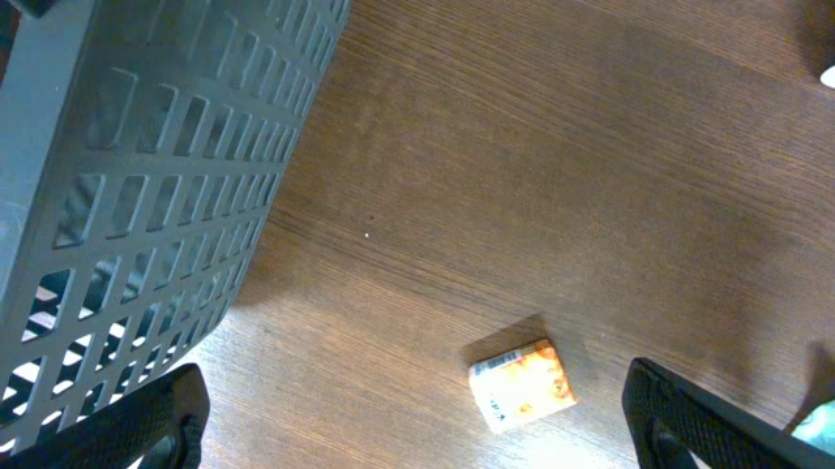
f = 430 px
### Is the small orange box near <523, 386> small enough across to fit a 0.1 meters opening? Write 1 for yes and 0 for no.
1

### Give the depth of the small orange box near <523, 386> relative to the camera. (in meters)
0.35

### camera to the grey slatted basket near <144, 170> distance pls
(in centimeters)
16

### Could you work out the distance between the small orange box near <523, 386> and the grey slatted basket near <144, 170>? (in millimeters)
308

